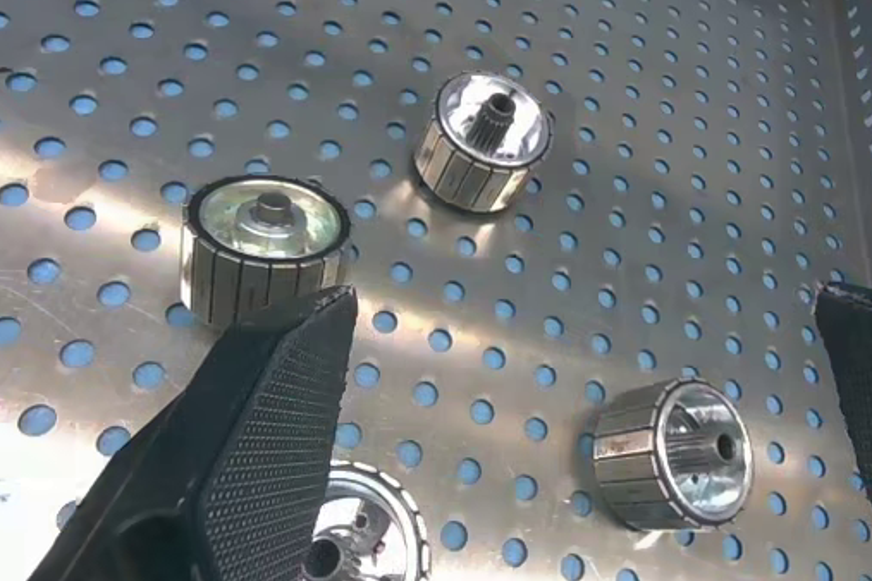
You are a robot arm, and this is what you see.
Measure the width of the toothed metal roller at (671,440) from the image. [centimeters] 4.6 cm
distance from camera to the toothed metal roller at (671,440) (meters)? 0.192 m
